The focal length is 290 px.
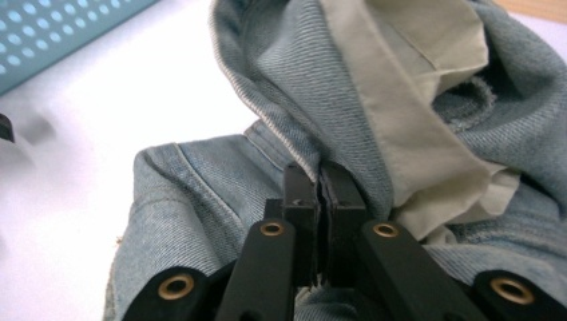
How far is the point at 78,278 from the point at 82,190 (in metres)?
0.069

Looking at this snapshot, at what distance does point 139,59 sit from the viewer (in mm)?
303

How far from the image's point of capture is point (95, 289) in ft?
0.573

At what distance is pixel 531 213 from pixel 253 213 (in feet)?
0.350

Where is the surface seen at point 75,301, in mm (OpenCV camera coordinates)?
(-124, 85, 173)

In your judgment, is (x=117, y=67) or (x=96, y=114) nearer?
(x=96, y=114)

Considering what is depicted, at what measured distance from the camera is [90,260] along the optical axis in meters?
0.186

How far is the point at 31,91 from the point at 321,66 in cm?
35.1

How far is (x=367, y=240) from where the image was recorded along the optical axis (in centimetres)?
6.5

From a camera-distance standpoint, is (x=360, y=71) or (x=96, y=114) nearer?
(x=360, y=71)

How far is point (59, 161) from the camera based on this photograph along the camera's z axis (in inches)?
9.46

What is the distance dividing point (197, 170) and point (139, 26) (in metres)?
0.277

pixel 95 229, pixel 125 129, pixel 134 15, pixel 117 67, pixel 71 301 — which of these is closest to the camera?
pixel 71 301

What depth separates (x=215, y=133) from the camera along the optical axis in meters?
0.229

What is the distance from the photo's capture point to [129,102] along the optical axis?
26.8 centimetres

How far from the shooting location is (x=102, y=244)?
0.628 feet

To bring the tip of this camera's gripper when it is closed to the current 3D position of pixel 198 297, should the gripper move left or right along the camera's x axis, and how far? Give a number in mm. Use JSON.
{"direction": "left", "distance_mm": 24}

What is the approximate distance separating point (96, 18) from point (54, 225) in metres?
0.244

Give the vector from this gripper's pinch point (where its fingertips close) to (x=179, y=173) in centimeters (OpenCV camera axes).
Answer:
(-6.2, 0.0, 3.9)

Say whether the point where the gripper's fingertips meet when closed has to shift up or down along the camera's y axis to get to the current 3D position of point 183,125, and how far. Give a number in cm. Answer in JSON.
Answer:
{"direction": "up", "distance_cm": 3.6}

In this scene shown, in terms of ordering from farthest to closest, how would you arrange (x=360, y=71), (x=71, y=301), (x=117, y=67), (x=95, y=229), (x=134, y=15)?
1. (x=134, y=15)
2. (x=117, y=67)
3. (x=95, y=229)
4. (x=71, y=301)
5. (x=360, y=71)

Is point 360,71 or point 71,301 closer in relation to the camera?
point 360,71

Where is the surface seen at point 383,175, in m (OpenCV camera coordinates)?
(0.032, 0.005, 0.092)

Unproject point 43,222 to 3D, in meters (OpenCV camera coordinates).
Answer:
(-0.173, 0.045, 0.208)

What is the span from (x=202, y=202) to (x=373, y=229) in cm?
9.5

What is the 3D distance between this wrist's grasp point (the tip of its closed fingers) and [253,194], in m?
0.039

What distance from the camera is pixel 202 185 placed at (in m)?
0.147
